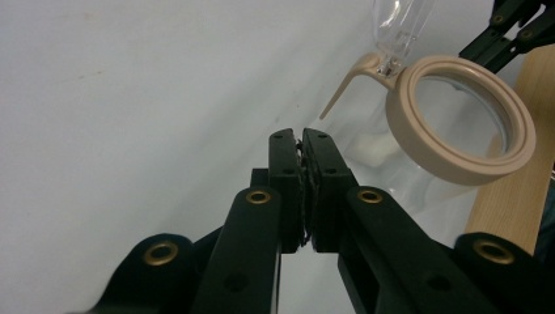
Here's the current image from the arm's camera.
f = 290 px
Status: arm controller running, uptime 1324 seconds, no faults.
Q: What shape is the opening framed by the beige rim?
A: It is round.
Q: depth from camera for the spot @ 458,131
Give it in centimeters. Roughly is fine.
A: 28 centimetres
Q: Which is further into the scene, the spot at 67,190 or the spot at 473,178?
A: the spot at 67,190
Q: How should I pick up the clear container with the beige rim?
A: Gently, keeping it upright
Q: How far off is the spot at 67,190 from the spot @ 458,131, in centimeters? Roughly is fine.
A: 33 centimetres
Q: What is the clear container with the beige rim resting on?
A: It is resting on a white surface.
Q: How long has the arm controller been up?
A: 1324 seconds
